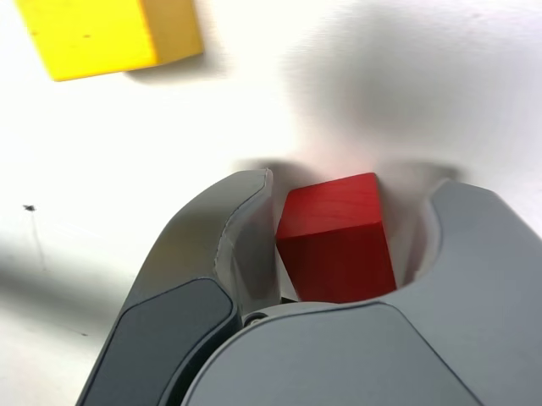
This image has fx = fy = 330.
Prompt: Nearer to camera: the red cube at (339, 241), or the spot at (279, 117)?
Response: red cube at (339, 241)

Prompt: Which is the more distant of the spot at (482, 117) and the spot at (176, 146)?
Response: spot at (176, 146)

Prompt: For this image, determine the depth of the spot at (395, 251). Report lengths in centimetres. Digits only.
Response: 16.6

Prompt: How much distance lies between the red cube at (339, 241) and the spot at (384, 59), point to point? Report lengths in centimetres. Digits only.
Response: 7.0

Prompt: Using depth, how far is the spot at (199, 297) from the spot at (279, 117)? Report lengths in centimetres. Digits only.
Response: 9.3

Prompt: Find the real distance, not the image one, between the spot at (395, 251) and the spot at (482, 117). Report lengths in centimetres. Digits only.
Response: 7.2

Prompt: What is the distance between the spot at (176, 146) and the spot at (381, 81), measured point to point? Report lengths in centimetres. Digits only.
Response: 9.5

